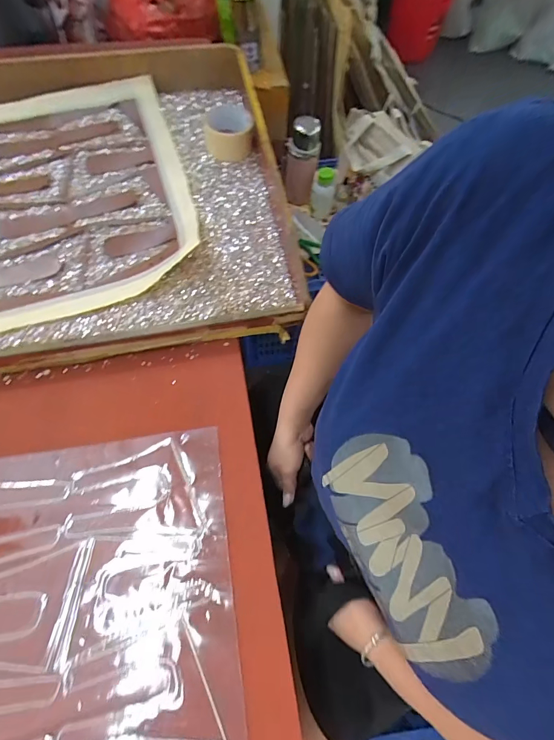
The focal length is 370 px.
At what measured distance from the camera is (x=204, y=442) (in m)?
0.488

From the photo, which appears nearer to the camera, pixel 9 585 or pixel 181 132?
pixel 9 585

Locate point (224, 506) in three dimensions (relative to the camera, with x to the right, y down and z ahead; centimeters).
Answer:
(-6.5, 16.8, 45.6)

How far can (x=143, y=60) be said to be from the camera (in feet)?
2.343

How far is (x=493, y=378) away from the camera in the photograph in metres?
0.191

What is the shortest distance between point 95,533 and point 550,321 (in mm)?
483

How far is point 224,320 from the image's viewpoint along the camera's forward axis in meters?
0.515

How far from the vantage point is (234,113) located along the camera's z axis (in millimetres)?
682

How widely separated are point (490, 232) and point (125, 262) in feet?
1.757

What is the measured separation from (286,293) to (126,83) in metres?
0.554

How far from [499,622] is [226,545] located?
0.304 metres

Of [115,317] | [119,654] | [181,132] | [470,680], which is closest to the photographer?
[470,680]

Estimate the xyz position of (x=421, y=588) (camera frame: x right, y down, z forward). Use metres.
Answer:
(0.094, 0.141, 0.241)

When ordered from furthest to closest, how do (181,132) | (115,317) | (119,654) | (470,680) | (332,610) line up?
(181,132) → (115,317) → (332,610) → (119,654) → (470,680)

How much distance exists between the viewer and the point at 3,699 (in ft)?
1.225

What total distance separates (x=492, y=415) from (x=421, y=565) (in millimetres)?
115

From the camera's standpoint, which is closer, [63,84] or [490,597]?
[490,597]

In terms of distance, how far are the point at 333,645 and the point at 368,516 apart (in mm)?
324

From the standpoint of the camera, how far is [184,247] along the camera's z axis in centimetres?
55.6

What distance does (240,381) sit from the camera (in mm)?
512

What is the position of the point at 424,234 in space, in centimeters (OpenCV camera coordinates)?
(8.8, -8.1, 22.1)

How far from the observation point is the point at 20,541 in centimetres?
43.0

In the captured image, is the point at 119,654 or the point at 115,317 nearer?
the point at 119,654
